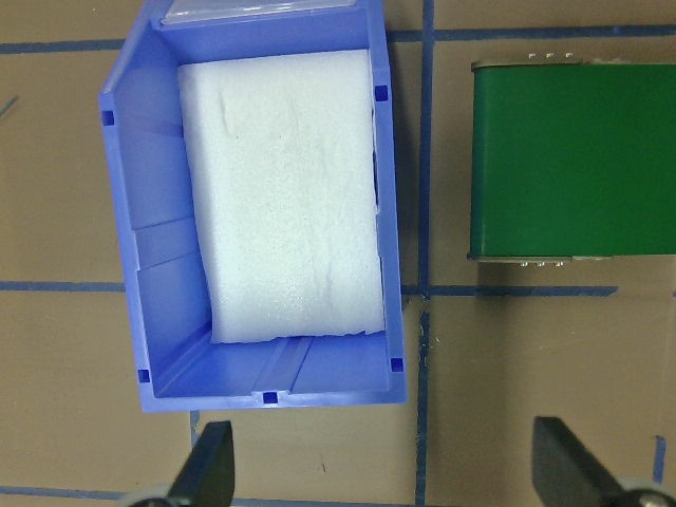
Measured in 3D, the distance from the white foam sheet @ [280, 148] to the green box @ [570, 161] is 24.3 centimetres.
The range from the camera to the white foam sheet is 43.9 centimetres.
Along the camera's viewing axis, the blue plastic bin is 40.9 centimetres out.
